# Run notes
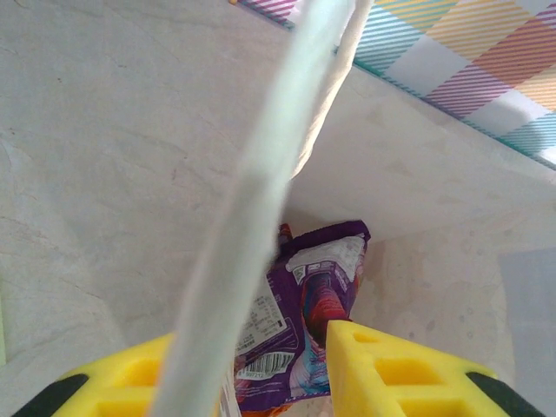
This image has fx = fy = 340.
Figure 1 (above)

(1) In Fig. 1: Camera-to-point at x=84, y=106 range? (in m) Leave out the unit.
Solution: 0.350
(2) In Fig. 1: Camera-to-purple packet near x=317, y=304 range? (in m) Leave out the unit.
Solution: 0.214
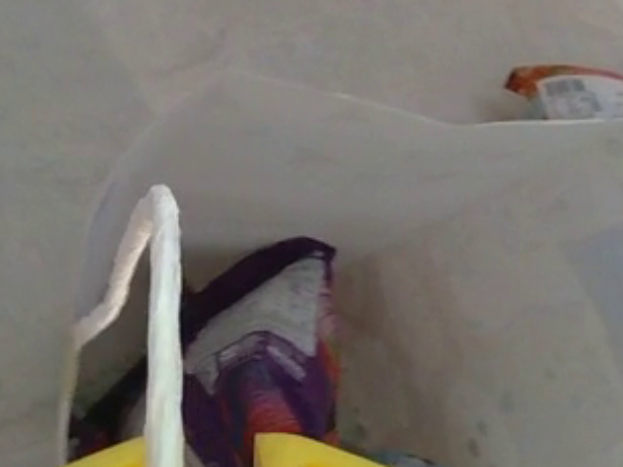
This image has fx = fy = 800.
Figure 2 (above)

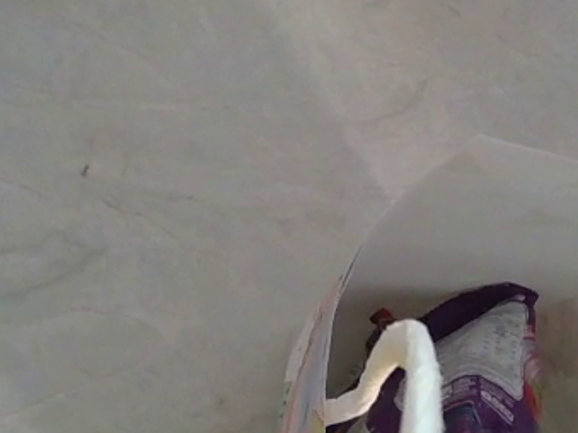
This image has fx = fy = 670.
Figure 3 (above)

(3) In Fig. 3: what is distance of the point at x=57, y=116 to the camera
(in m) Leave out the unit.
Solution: 0.411
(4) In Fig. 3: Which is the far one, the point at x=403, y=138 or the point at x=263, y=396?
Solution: point at x=403, y=138
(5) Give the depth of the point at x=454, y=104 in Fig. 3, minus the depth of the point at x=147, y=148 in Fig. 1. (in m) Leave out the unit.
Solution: 0.101
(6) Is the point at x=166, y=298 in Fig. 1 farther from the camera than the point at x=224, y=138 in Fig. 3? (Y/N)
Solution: N.
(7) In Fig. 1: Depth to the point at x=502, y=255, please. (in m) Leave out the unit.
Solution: 0.200
